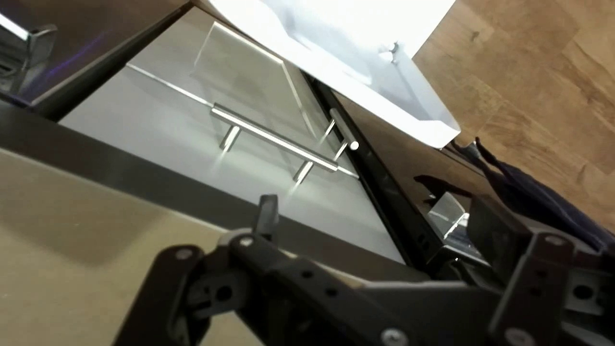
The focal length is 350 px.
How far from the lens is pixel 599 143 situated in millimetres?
1339

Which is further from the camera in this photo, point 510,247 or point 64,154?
point 64,154

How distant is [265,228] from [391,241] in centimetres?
25.7

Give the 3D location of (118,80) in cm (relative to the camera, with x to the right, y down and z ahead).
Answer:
(-16.9, -8.3, 31.4)

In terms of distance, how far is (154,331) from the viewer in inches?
3.10

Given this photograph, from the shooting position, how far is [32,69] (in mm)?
250

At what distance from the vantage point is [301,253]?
22.8 centimetres

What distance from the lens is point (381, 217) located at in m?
0.40

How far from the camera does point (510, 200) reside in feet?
1.86

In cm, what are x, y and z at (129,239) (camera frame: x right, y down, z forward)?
(-9.9, 3.6, 19.5)

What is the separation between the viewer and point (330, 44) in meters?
0.39

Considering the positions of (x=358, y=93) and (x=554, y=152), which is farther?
(x=554, y=152)

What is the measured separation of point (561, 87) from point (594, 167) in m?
0.42

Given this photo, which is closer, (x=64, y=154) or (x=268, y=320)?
(x=268, y=320)

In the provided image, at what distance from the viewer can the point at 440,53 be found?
1.09 m

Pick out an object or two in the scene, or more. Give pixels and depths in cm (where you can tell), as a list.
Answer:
- upright lid (332, 57)
- drawer handle (274, 137): 31.5 cm

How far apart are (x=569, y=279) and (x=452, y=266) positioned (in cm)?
22.8

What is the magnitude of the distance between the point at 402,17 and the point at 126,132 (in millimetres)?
458
